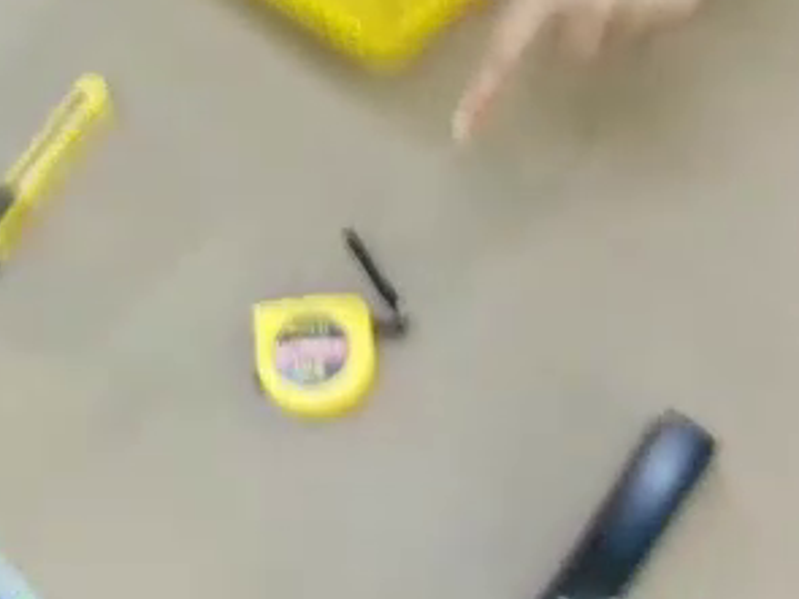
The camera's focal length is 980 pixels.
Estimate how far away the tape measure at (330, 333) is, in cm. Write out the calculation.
Physical size ≈ 8.6 cm
Edges: (263, 390), (390, 285)
Apparent size = √((390 - 263)² + (390 - 285)²) = 165 px
Distance from the camera = focal length × physical size / apparent size = 980 × 8.6 / 165 = 51.1 cm
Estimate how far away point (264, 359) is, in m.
0.489
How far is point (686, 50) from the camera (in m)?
0.528
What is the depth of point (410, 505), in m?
0.470
